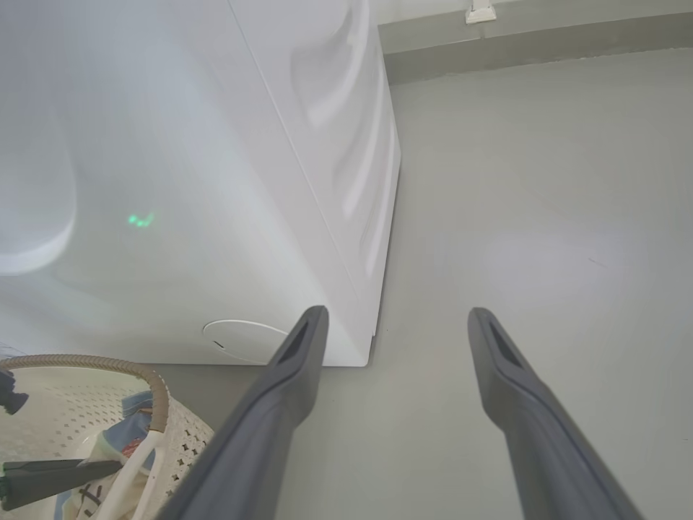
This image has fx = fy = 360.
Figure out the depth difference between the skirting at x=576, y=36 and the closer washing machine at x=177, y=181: 53.1 centimetres
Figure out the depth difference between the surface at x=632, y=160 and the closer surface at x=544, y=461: 47.3 centimetres
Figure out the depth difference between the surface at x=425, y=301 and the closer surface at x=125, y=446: 14.5 centimetres
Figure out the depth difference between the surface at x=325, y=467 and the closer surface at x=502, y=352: 27.9 centimetres
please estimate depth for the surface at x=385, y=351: 43.7 centimetres
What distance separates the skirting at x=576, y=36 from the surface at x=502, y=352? 98.0 centimetres
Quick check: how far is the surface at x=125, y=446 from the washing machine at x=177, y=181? 25.7 centimetres
